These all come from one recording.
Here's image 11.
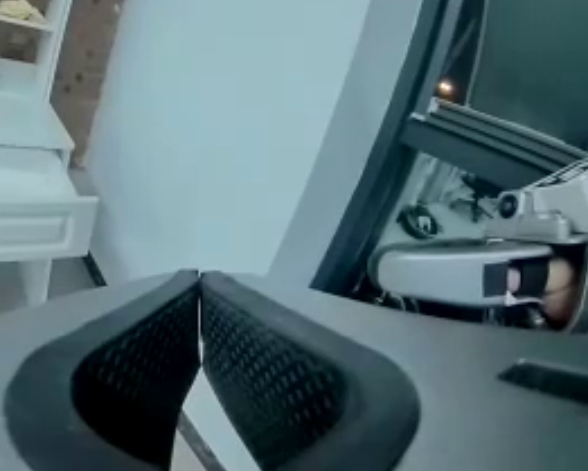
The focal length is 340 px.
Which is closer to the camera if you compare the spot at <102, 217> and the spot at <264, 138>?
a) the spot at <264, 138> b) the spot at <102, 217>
a
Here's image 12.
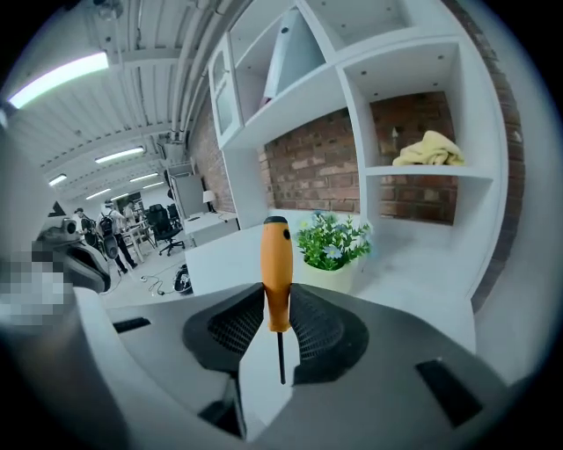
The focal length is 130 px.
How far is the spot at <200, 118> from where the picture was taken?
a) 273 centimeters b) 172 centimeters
b
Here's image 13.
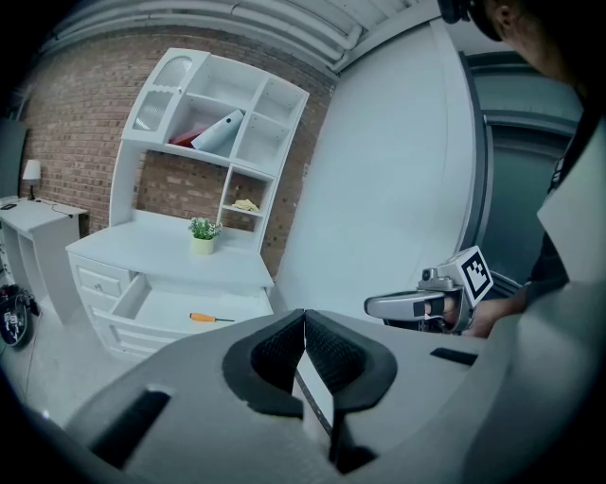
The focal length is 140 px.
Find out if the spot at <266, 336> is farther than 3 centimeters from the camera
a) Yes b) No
a
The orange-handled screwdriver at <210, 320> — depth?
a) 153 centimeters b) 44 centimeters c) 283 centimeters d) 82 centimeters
b
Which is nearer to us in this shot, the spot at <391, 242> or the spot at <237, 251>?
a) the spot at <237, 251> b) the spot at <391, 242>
b
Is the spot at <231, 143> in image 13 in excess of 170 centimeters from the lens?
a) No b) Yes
a
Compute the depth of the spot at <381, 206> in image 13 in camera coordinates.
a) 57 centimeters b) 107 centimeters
a
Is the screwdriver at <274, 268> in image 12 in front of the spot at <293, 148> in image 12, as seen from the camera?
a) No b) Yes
b
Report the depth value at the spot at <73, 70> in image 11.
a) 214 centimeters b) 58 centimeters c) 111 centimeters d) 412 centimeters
c
